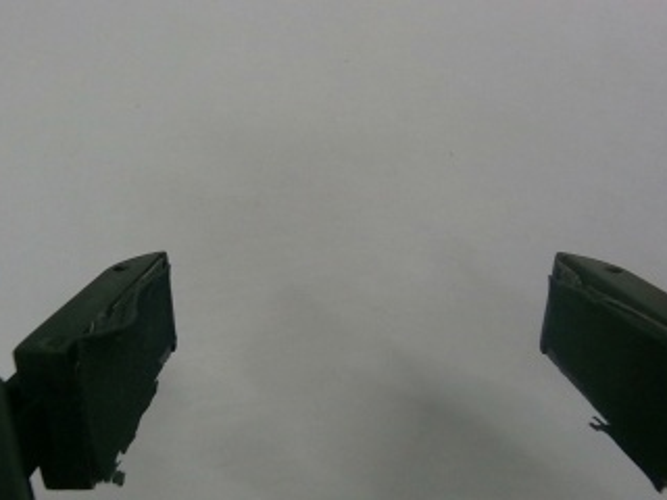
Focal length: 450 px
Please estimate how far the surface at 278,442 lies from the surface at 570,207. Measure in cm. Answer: About 12.9 cm.
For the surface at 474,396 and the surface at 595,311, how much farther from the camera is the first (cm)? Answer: About 5.1 cm.
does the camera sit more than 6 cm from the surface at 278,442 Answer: Yes.
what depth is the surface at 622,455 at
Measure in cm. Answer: About 12.7 cm.
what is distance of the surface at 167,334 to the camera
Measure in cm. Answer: About 9.3 cm.
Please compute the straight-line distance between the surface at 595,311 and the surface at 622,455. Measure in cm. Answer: About 7.6 cm.
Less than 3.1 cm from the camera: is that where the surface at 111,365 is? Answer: No.
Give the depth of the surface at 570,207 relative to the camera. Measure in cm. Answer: About 16.6 cm.
